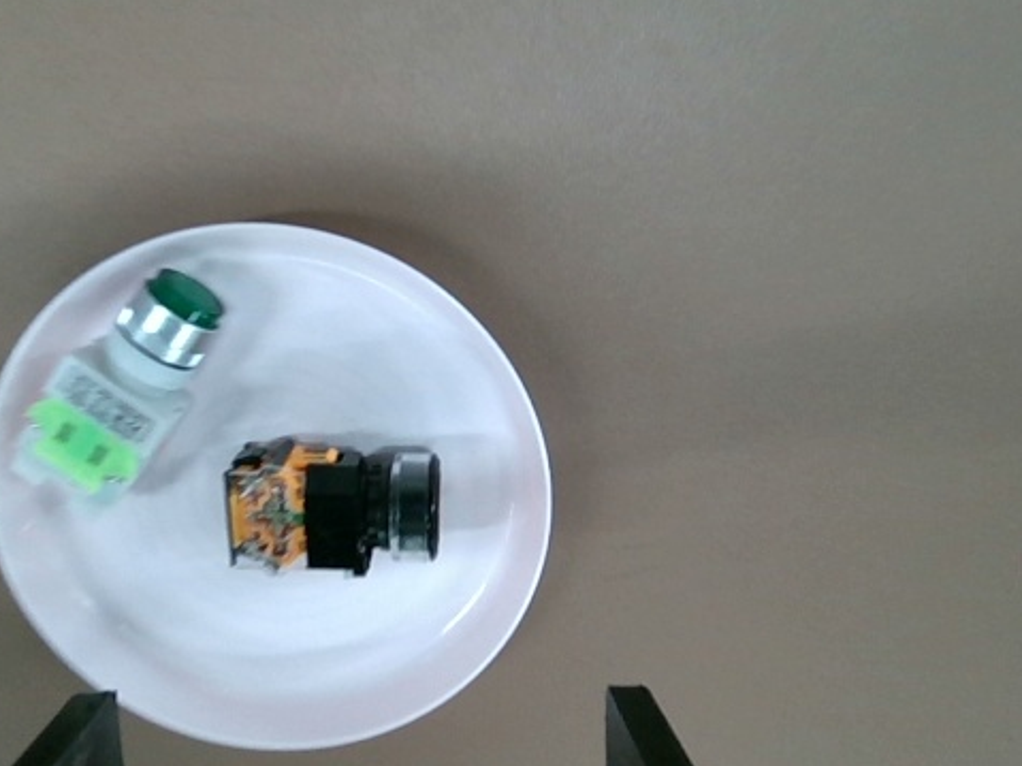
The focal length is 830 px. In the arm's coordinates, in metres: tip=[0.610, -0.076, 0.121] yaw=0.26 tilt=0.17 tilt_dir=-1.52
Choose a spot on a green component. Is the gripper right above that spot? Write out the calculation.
Green component: pixel (82, 451)
Spot straight below the gripper: (389, 508)
Error right in the picture ≈ -0.094 m
Error up in the picture ≈ 0.020 m
Picture right, in the arm's axes = (cos(yaw), sin(yaw)) = (cos(0.26), sin(0.26)) = (0.966, 0.257)
Picture up, in the arm's axes = (-sin(yaw), cos(yaw)) = (-0.257, 0.966)
Move = error right × picture right + error up × picture up = -0.094 × (0.966, 0.257) + 0.020 × (-0.257, 0.966) = (-0.096, -0.005) m
New position = tip + move = (0.610, -0.076) + (-0.096, -0.005) = (0.514, -0.081) m
Distance to move = √((-0.096)² + (-0.005)²) = 0.096 m
Lined up (within 0.02 m)? 0.096 ≥ 0.02, so no
